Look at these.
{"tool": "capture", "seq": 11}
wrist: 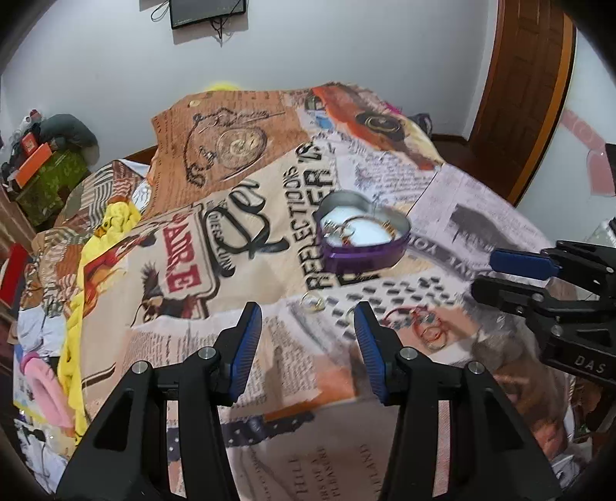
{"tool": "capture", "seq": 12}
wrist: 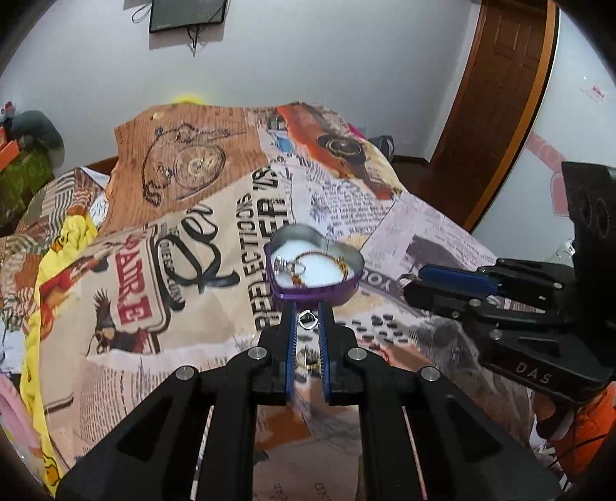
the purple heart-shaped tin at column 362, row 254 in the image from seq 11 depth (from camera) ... 21 centimetres
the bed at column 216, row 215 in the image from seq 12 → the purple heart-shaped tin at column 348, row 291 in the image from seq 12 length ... 22 centimetres
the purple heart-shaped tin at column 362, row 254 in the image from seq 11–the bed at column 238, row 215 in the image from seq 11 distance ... 18 centimetres
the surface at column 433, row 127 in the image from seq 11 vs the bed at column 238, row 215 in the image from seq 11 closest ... the bed at column 238, row 215 in the image from seq 11
